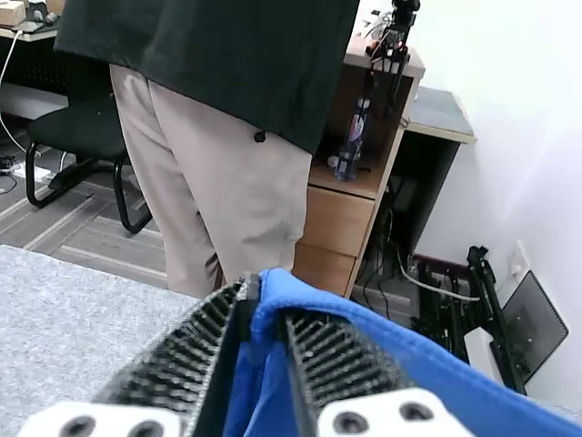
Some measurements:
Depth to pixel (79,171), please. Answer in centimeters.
211.5
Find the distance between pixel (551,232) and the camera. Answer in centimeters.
102.7
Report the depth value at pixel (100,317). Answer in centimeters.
55.5
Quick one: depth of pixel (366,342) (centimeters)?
9.5
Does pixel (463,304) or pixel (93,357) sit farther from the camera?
pixel (463,304)
